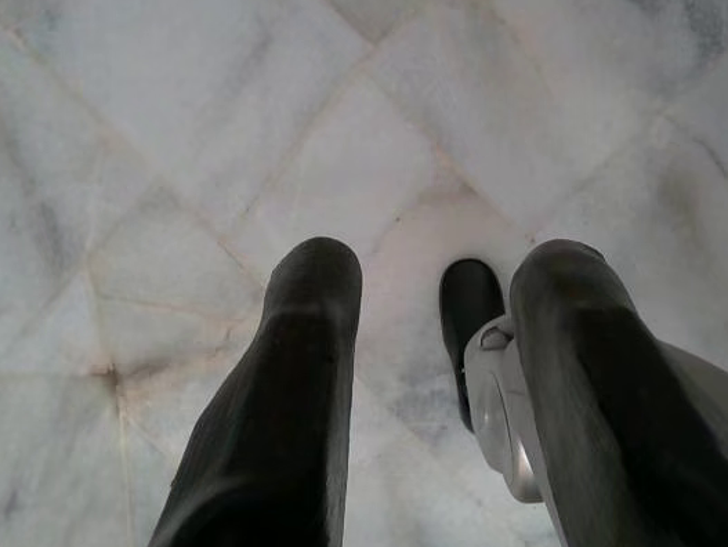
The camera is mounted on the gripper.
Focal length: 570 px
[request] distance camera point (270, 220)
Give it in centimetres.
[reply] The camera is 66.5 cm from point (270, 220).
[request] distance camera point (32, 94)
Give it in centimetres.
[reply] The camera is 70.8 cm from point (32, 94).
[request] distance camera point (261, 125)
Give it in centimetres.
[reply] The camera is 66.1 cm from point (261, 125).
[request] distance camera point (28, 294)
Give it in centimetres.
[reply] The camera is 72.3 cm from point (28, 294).
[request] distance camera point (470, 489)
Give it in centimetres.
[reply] The camera is 64.4 cm from point (470, 489).
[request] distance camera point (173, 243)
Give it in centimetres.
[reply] The camera is 68.6 cm from point (173, 243).
